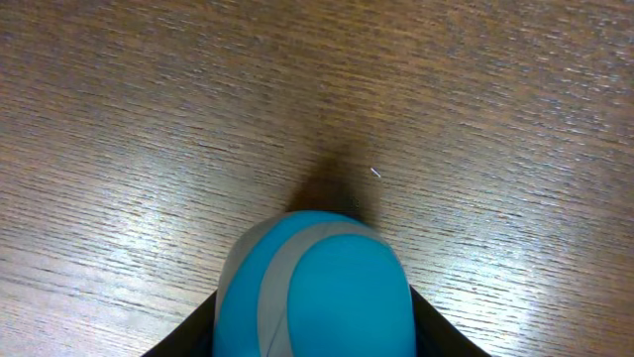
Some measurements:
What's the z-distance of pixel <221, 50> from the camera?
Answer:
approximately 8.8 centimetres
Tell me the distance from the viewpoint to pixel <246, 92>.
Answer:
approximately 9.2 centimetres
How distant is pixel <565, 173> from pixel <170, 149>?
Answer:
approximately 11.6 centimetres
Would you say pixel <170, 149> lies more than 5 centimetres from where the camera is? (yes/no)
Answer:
yes
